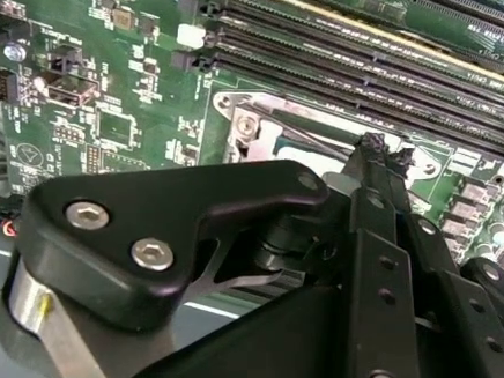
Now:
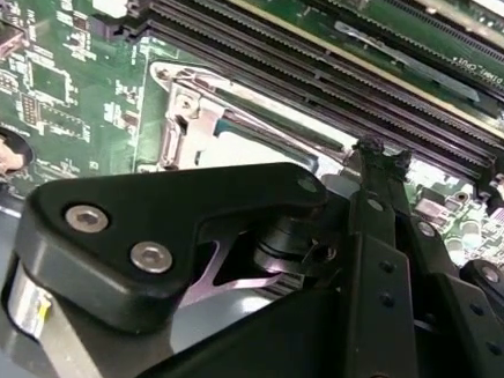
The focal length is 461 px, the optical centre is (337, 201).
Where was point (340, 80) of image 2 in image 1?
[386, 82]
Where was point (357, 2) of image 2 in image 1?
[396, 15]
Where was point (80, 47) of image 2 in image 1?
[147, 91]
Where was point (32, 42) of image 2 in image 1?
[103, 92]
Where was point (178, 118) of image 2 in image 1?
[238, 143]
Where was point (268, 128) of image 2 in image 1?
[321, 141]
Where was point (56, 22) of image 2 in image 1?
[127, 71]
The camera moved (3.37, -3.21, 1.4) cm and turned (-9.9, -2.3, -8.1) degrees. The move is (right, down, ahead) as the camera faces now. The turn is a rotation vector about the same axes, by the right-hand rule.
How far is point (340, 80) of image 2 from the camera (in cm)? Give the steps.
Match in image 1: (386, 82)
Lens distortion: small
With the camera's turn undone = (386, 82) rotated by (9.9, 2.3, 8.1) degrees = (432, 2)
Parallax in x = 432 - 340 = 92 px
Pixels from centre = 432 - 337 = 95 px
Depth = (focal length * move right - pixels from centre * move ahead) / parallax = (461 * 3.37 - 95 * 1.4) / 92 = (1553.57 - 133) / 92 = 1420.57 / 92 = 15.4 cm
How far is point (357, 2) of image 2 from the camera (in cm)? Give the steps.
Match in image 1: (396, 15)
Lens distortion: small
With the camera's turn undone = (396, 15) rotated by (9.9, 2.3, 8.1) degrees = (455, -74)
Parallax in x = 455 - 357 = 98 px
Pixels from centre = 455 - 337 = 118 px
Depth = (focal length * move right - pixels from centre * move ahead) / parallax = (461 * 3.37 - 118 * 1.4) / 98 = (1553.57 - 165.2) / 98 = 1388.37 / 98 = 14.2 cm
